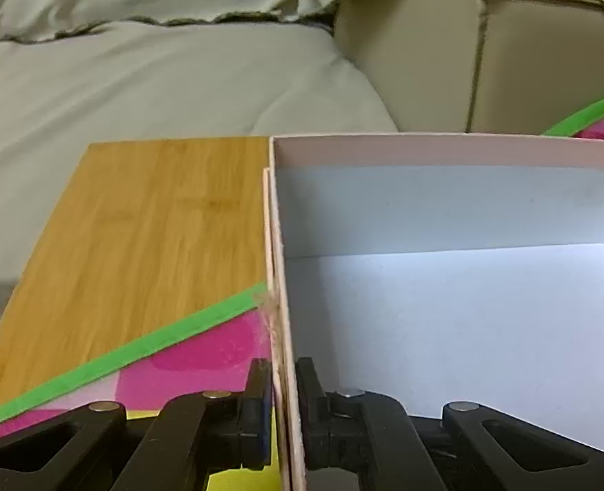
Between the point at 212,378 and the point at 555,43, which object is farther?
the point at 555,43

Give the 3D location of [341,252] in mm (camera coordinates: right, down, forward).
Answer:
(18, 3, 230)

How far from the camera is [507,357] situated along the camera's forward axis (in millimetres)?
189

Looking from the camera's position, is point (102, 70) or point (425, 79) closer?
point (425, 79)

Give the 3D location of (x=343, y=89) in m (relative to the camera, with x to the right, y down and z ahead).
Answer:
(0.049, -0.178, 0.574)

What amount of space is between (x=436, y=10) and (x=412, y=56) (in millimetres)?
71

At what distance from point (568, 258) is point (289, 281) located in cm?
13.7

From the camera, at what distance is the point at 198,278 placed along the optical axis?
0.802ft

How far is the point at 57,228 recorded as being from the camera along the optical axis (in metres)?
0.272

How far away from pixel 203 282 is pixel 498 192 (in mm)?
142

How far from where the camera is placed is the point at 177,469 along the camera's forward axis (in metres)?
0.070

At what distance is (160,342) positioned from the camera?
0.675ft

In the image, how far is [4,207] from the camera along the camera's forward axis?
0.407 metres

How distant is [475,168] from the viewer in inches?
8.19

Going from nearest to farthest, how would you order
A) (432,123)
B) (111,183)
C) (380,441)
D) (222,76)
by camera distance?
(380,441), (111,183), (432,123), (222,76)

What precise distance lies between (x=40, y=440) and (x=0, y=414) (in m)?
0.125

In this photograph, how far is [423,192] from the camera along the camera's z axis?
213 millimetres
